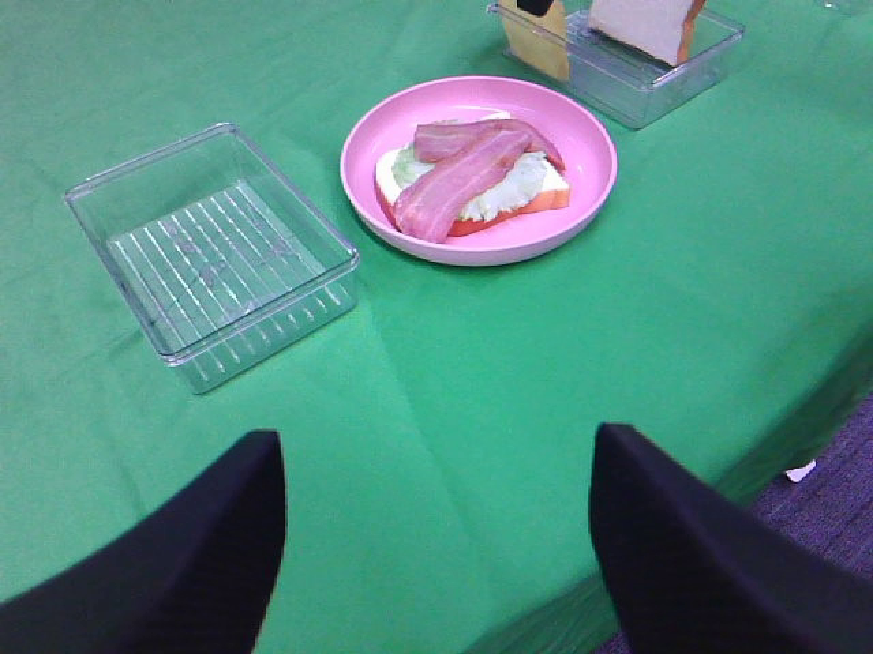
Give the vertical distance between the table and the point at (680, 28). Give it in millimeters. ~39 mm
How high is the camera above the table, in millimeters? ~355 mm
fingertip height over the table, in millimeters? ~242 mm
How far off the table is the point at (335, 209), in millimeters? ~0 mm
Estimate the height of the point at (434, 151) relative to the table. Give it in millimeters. ~31 mm
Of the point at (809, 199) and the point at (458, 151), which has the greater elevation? The point at (458, 151)
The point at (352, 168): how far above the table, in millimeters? ~23 mm
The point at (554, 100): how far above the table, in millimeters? ~29 mm
